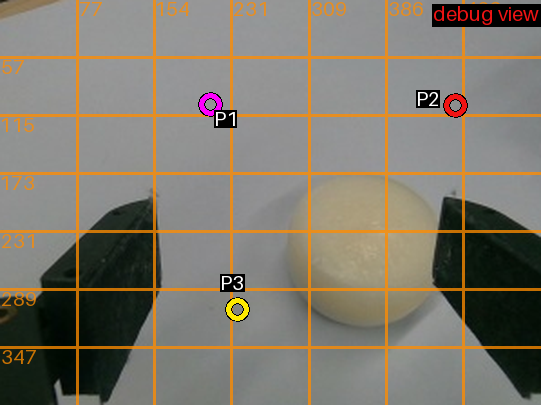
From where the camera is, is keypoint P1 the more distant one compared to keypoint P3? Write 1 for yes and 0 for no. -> 1
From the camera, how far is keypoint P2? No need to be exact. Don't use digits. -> twenty-six centimetres
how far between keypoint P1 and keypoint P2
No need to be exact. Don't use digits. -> sixteen centimetres
